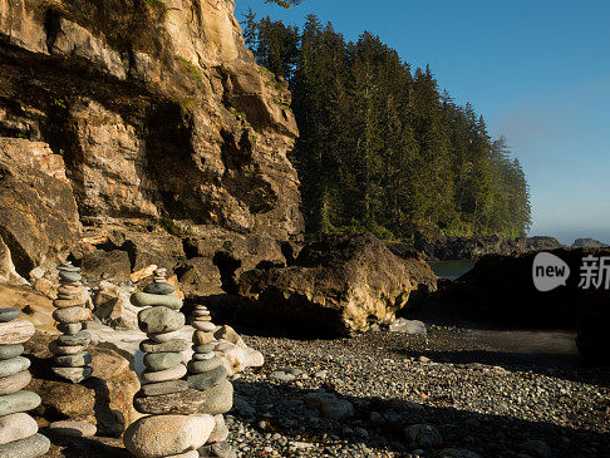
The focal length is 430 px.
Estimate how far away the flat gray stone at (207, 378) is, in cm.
404.7
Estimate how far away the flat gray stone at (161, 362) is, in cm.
360.0
